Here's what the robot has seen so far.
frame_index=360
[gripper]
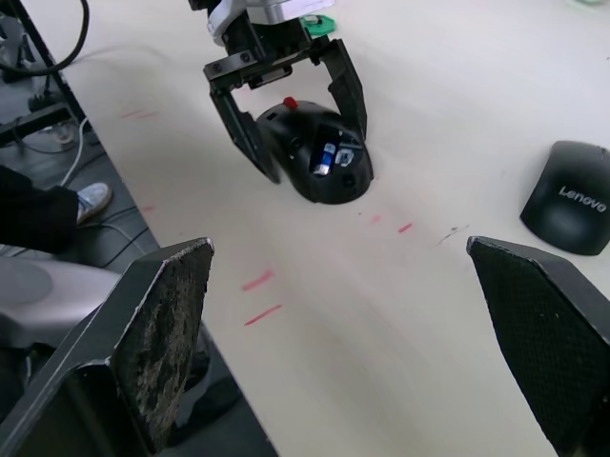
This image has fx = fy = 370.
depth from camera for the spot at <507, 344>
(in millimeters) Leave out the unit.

84

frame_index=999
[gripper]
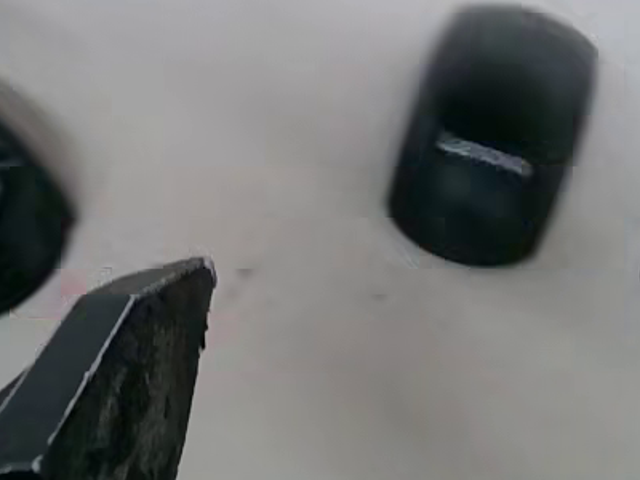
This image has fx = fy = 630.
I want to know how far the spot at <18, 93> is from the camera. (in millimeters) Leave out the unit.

226

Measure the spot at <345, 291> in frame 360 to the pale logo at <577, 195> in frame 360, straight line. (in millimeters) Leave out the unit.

155

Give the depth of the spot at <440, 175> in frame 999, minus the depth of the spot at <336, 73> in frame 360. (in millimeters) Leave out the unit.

-79

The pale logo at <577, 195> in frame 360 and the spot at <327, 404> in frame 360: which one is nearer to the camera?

spot at <327, 404> in frame 360

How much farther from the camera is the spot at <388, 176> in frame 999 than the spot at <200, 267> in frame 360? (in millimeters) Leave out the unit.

116

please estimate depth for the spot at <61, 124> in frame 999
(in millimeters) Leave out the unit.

220

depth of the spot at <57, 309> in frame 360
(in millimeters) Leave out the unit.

367

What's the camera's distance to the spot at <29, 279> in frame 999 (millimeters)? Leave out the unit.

187

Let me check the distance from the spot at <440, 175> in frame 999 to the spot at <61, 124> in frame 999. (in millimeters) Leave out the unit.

130

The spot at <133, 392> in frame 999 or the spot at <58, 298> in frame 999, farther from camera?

spot at <58, 298> in frame 999

